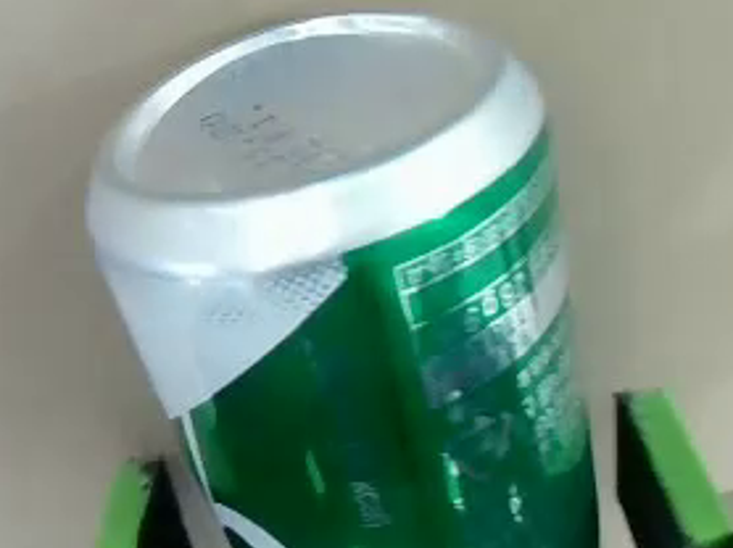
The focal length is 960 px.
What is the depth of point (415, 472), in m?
0.103
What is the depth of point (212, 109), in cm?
10.8
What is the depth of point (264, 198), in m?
0.093
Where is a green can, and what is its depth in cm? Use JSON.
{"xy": [386, 436], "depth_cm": 10.1}
